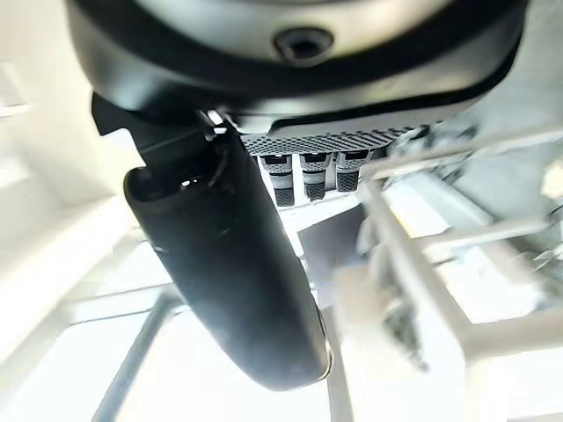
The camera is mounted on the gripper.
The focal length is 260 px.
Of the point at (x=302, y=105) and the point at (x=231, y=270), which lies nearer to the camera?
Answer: the point at (x=302, y=105)
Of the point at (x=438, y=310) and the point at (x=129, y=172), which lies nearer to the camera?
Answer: the point at (x=129, y=172)
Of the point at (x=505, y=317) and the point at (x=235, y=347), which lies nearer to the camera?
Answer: the point at (x=235, y=347)
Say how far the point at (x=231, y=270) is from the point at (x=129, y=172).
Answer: about 0.036 meters
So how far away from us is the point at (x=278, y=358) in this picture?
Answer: about 0.091 meters
